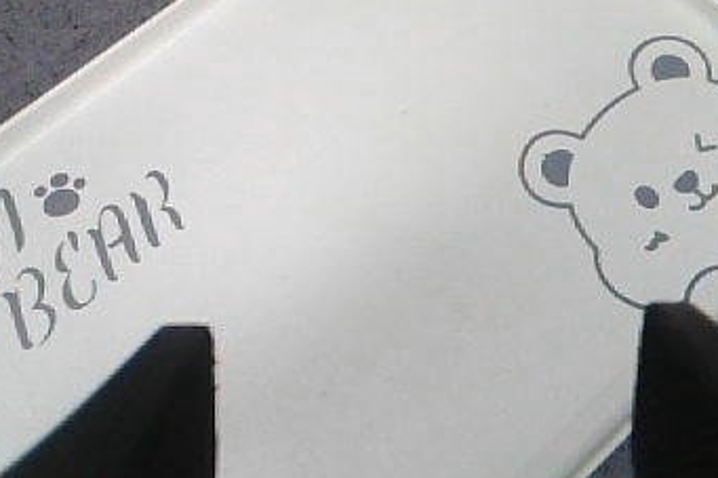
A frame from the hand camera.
**Fingertips to the tray at column 413, row 154, what's the distance? [centimeters]**
31.6 centimeters.

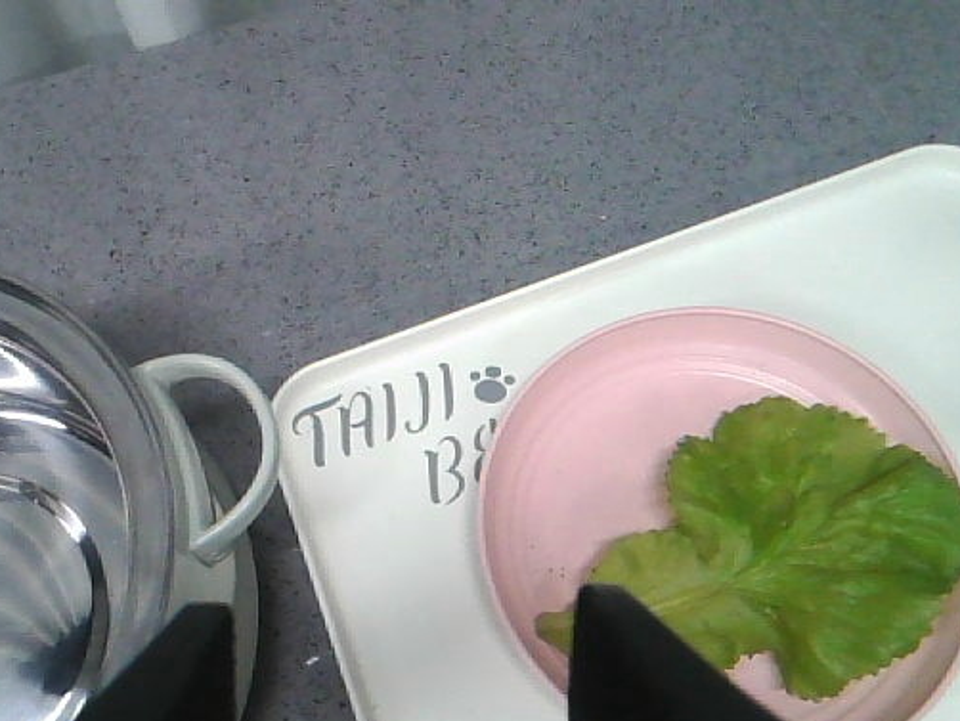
**Fingertips to the tray at column 897, row 257, what's the distance? [centimeters]**
41.8 centimeters.

